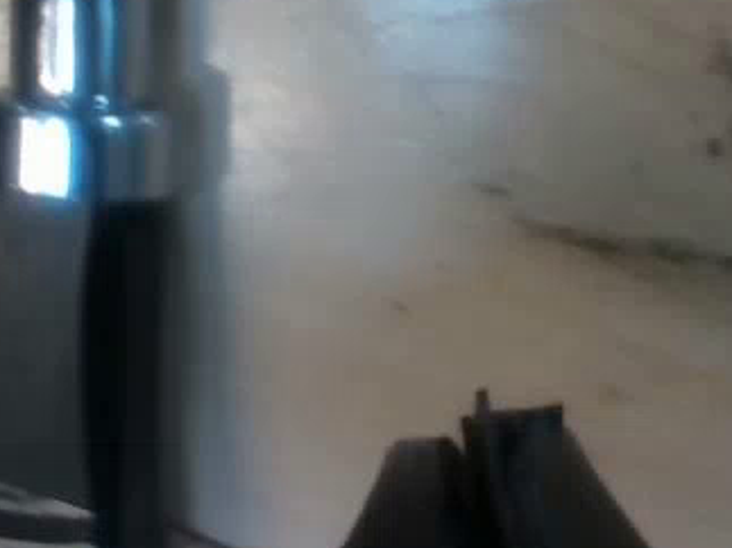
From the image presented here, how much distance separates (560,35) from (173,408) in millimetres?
82

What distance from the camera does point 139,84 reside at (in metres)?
0.192

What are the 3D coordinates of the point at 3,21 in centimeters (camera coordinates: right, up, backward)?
(-5.2, 3.7, -20.5)

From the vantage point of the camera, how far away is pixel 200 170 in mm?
205

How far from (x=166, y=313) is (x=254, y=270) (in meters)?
0.015

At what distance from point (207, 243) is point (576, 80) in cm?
6.0

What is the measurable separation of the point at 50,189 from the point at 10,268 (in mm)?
13

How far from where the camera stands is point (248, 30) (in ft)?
0.650

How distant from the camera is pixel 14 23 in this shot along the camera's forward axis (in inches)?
7.41

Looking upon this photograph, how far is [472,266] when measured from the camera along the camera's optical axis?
0.657ft

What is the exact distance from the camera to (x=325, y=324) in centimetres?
20.7

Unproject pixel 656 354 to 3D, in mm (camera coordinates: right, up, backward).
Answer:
(42, -12, -198)

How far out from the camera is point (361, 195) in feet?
0.659

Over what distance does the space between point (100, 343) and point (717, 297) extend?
3.40 inches

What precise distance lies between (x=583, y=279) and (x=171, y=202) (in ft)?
0.202

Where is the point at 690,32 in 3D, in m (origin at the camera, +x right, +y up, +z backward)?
(0.044, 0.033, -0.186)

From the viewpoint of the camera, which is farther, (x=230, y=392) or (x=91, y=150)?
(x=230, y=392)

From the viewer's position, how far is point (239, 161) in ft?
0.667

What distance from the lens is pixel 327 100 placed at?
19.8cm
